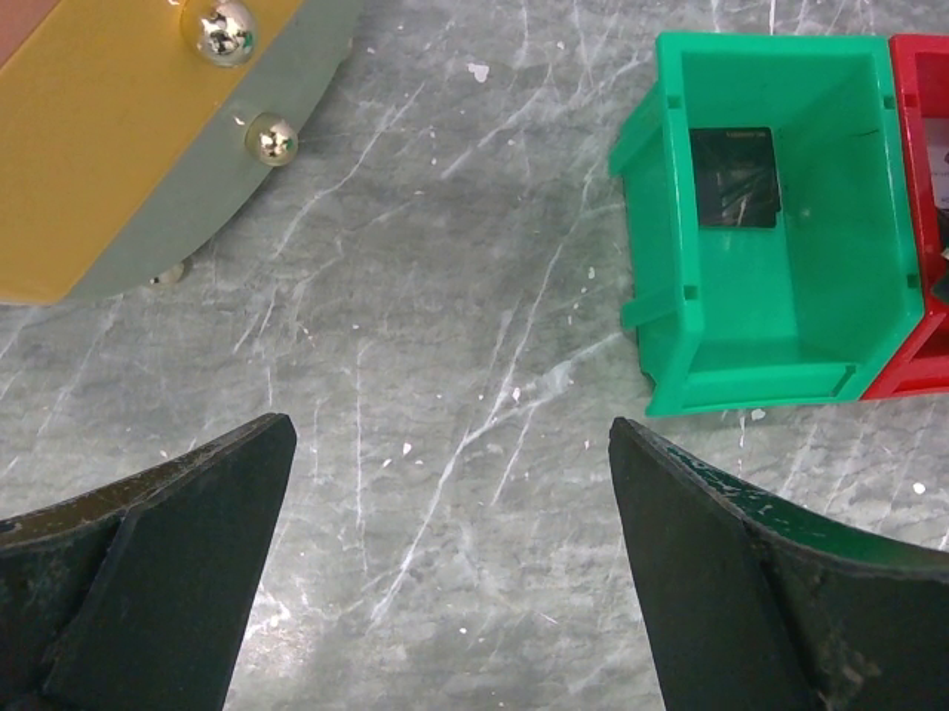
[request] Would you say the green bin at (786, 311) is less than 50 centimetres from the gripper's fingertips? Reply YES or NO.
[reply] YES
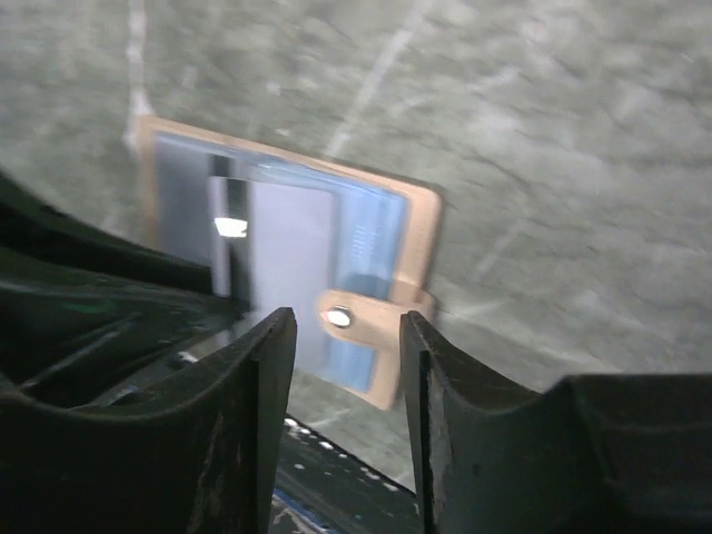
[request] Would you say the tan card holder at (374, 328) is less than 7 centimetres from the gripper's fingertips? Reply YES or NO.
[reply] YES
